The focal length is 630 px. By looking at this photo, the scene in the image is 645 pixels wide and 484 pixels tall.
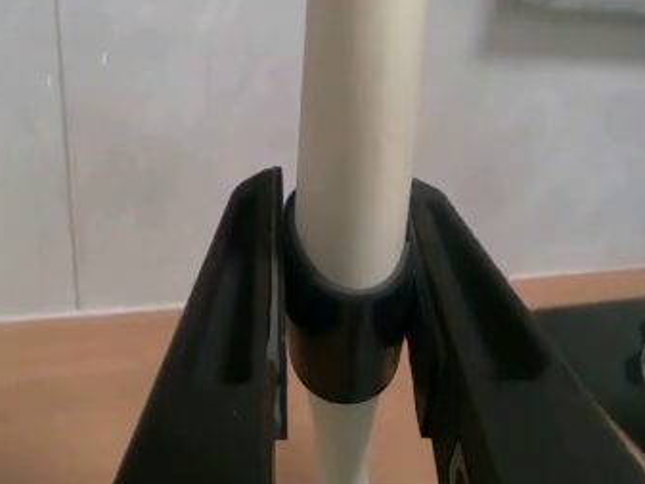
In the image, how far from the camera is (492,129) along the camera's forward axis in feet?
2.37

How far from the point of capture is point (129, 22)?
1.886ft

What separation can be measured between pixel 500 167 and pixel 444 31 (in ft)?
0.62

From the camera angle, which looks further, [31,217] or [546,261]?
[546,261]

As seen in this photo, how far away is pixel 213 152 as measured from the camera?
2.216ft

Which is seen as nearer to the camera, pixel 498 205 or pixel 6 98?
pixel 6 98

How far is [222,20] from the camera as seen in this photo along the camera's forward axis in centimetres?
60.1

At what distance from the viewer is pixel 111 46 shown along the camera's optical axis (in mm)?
582

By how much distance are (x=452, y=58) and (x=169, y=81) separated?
296 mm

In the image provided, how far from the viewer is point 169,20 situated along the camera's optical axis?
23.05 inches

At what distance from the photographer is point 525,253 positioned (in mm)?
832

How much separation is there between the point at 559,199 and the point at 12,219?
0.65 meters

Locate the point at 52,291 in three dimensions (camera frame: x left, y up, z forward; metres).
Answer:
(0.305, -0.056, 0.694)

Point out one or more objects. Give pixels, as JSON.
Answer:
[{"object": "handle", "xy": [356, 100]}]

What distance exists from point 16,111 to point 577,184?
2.145 feet

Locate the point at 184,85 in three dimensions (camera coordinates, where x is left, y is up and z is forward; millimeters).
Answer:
(140, 159, 625)

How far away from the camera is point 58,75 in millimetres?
578
